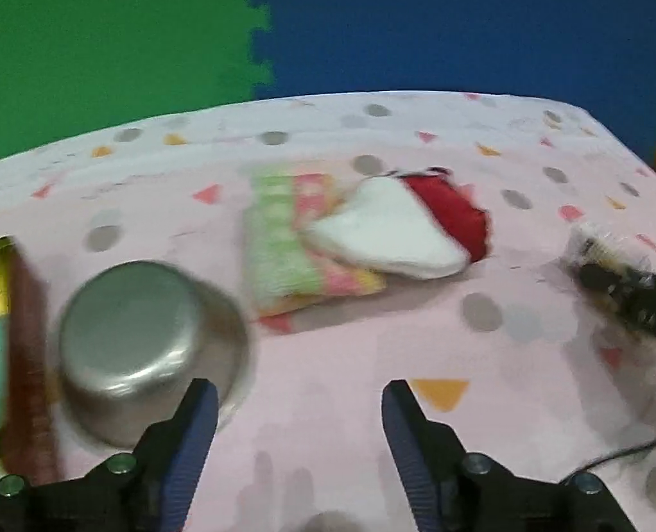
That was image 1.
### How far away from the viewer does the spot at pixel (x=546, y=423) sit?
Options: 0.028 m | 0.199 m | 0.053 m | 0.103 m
0.199 m

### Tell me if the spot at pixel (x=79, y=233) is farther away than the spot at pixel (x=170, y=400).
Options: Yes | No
Yes

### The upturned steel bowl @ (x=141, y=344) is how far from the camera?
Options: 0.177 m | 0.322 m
0.177 m

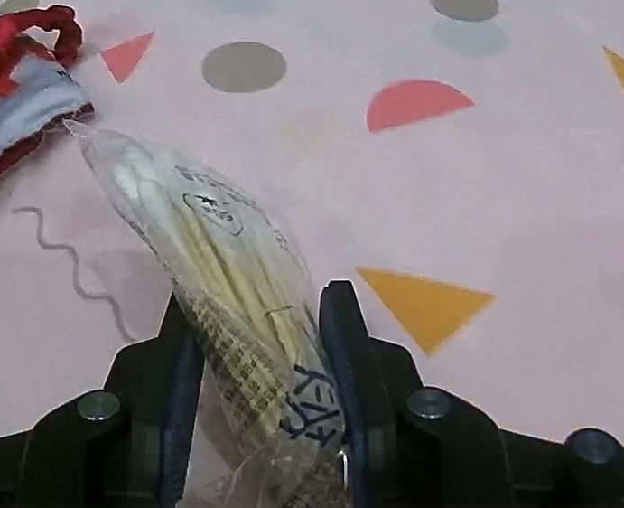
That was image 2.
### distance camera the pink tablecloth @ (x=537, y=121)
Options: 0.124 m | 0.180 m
0.180 m

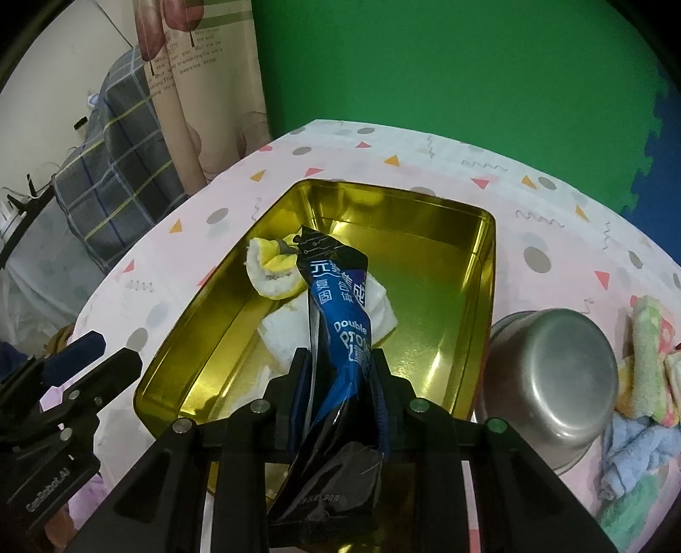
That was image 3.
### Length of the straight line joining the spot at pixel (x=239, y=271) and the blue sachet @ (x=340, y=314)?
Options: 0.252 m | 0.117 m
0.117 m

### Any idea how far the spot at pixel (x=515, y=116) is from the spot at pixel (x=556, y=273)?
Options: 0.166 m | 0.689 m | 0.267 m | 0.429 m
0.267 m

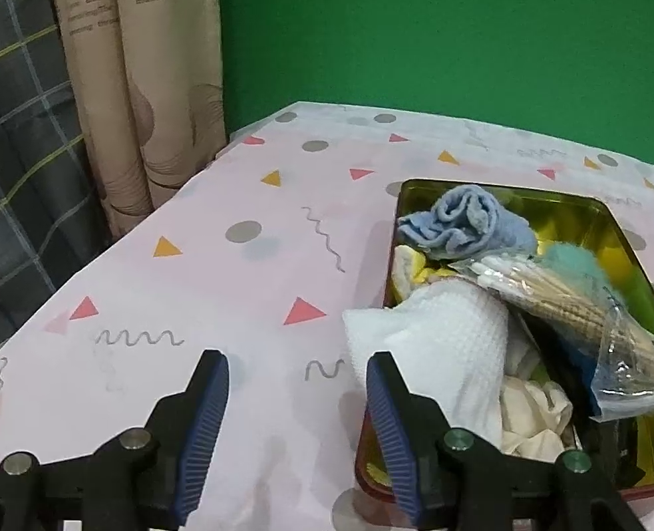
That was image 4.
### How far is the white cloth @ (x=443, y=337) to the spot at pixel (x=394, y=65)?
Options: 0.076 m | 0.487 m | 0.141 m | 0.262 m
0.487 m

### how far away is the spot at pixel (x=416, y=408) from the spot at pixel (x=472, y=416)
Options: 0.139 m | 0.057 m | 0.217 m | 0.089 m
0.089 m

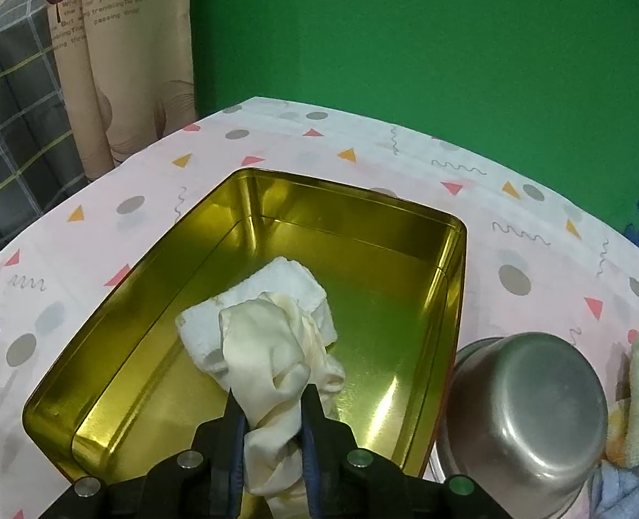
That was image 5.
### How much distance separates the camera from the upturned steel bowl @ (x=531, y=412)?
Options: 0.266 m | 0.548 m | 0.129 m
0.129 m

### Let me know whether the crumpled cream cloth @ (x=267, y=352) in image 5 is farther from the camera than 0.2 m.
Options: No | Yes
No

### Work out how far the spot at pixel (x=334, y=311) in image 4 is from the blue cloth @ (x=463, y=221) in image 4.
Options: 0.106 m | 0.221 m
0.106 m

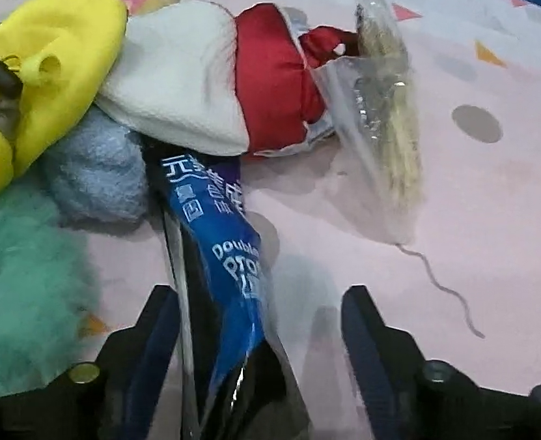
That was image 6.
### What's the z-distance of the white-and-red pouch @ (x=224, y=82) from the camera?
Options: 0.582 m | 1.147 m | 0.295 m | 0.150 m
0.150 m

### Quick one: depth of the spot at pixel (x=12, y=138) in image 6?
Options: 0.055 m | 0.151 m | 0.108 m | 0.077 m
0.108 m

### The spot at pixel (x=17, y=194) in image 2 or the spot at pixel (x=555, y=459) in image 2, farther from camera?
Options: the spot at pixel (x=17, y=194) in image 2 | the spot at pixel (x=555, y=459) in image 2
the spot at pixel (x=17, y=194) in image 2

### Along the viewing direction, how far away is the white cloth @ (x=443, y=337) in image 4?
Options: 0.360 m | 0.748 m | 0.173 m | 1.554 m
0.173 m

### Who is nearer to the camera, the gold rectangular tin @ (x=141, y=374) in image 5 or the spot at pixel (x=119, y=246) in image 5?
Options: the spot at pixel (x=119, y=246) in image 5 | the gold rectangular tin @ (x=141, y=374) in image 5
the gold rectangular tin @ (x=141, y=374) in image 5

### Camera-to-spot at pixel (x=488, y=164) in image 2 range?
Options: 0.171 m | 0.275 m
0.171 m

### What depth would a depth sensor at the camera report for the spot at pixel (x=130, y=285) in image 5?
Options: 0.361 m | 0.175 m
0.175 m

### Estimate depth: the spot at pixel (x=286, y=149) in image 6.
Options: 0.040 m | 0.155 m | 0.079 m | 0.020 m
0.155 m

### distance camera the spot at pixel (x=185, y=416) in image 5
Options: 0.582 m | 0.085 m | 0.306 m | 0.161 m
0.161 m

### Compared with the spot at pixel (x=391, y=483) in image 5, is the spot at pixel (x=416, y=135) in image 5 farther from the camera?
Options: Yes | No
Yes

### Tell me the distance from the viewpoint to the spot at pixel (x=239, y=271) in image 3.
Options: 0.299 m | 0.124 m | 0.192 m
0.192 m

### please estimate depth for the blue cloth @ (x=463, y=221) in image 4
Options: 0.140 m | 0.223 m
0.223 m

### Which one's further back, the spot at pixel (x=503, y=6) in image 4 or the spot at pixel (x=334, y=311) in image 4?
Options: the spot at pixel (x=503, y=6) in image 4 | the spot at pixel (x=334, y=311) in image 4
the spot at pixel (x=503, y=6) in image 4

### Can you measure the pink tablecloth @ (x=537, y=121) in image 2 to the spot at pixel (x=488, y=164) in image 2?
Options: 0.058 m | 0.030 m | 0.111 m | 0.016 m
0.030 m

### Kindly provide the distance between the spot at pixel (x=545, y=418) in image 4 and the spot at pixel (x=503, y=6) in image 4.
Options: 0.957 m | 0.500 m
0.500 m

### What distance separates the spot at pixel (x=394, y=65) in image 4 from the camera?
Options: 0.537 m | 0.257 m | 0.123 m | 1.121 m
0.537 m

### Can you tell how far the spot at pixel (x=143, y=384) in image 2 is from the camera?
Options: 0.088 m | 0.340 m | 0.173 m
0.088 m

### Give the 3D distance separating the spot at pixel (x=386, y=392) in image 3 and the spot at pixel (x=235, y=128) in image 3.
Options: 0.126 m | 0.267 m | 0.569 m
0.569 m

